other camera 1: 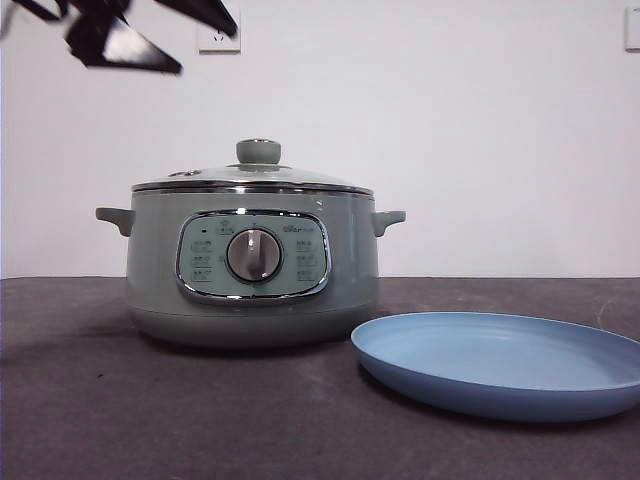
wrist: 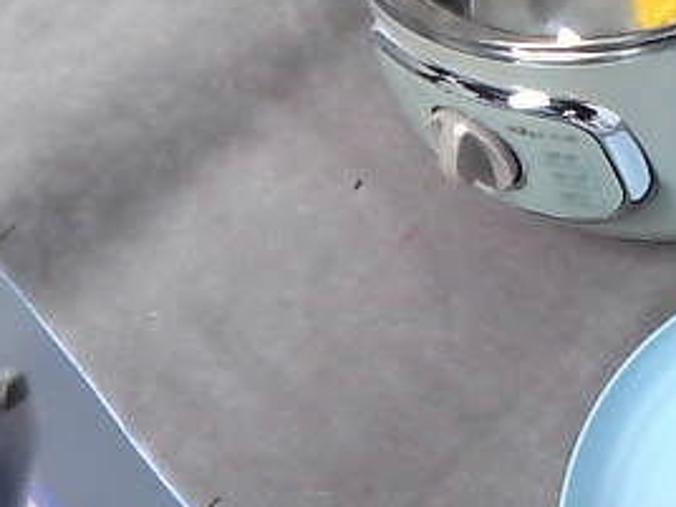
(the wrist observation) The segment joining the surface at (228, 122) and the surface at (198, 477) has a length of 19 cm.
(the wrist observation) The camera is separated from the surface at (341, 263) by 52 cm.
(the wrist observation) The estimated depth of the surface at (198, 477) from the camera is 50 cm.
